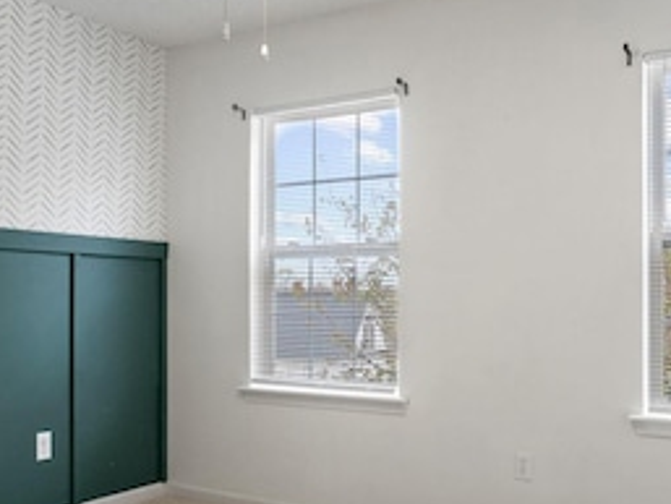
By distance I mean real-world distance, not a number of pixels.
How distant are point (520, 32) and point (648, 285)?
48.3 inches

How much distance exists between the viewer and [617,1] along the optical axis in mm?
3595

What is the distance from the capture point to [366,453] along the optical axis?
4.11 m

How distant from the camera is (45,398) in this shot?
4.06 m

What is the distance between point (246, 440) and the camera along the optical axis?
14.7ft

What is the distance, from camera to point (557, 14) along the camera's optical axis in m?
3.72

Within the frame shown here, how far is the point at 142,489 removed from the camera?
4579 millimetres

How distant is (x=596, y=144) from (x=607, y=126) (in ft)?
0.27

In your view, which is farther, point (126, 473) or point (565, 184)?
point (126, 473)

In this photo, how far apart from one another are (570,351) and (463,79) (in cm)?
131

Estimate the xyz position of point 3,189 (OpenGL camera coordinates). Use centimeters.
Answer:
(-155, 29, -393)

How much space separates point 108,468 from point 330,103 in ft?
7.29

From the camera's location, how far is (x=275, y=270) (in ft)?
14.9

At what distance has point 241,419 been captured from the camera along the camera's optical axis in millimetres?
4504

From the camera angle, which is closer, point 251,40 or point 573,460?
point 573,460

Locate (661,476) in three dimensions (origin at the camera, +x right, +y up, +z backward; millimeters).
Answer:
(1299, -900, -3404)

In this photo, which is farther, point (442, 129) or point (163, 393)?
point (163, 393)

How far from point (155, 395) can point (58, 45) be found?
6.33ft

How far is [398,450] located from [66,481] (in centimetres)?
165

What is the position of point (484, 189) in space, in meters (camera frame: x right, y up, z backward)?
(0.66, 0.28, -3.86)

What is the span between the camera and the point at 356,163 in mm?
4292
